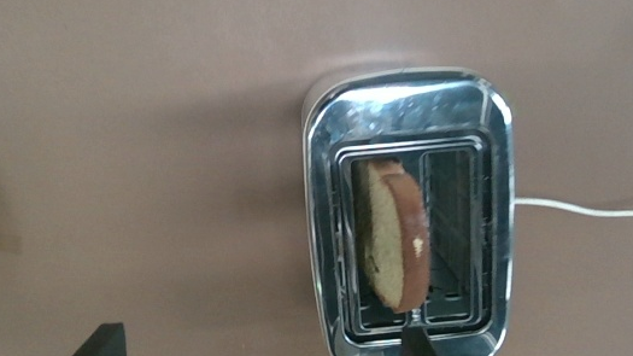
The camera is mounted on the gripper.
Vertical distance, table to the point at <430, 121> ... 0.184 metres.
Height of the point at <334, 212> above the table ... 0.182 metres.
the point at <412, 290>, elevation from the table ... 0.230 metres.
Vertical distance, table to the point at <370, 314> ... 0.175 metres.
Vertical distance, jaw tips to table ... 0.370 metres.
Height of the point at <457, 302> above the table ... 0.161 metres.
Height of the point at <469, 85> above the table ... 0.183 metres.
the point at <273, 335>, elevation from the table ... 0.000 metres.
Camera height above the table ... 0.516 metres.
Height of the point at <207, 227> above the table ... 0.000 metres.
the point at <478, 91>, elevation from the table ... 0.183 metres.
